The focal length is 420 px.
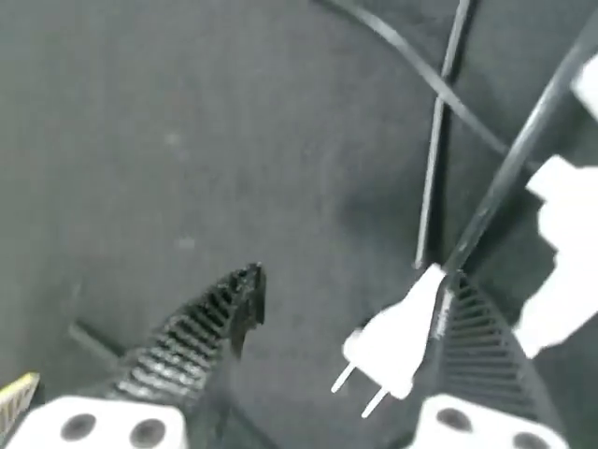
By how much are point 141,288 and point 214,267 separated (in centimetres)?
3.9

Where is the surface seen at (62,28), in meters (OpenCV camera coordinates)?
(-0.100, -0.082, 0.183)

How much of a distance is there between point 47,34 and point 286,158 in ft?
0.415

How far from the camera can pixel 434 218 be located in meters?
0.135

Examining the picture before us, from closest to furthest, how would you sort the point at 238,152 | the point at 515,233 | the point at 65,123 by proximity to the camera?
1. the point at 515,233
2. the point at 238,152
3. the point at 65,123

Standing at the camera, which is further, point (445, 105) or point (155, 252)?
point (155, 252)

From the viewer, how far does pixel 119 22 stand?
17.2 centimetres

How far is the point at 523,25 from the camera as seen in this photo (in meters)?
0.121

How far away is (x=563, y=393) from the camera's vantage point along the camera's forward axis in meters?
0.129

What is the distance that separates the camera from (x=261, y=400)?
168mm

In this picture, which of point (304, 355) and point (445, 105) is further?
point (304, 355)

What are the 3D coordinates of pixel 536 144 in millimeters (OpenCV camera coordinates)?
(70, -21, 123)

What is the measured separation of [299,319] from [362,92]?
0.083 meters

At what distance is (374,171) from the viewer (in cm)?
14.1

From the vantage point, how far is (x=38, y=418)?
7.3cm

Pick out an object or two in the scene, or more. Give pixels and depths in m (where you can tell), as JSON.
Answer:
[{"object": "felt-like black cloth", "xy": [188, 140], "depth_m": 0.166}, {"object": "limp black cord", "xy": [519, 164]}, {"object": "thin metal prongs", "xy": [376, 403], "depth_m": 0.151}, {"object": "plug", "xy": [397, 341], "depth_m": 0.136}]

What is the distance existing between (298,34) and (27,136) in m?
0.139

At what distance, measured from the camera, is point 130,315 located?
189mm
